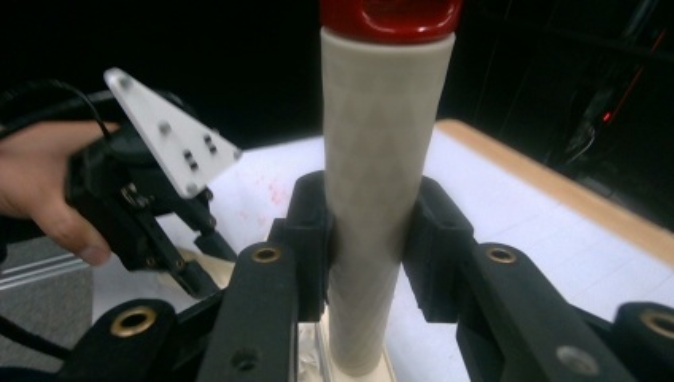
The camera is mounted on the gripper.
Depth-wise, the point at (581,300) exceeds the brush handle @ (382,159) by 229 mm.
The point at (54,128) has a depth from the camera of 219 mm.
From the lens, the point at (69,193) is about 206 mm away.
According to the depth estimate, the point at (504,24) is 1201 mm from the camera.
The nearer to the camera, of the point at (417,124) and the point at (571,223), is the point at (417,124).
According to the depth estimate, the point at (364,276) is 95 mm from the camera.
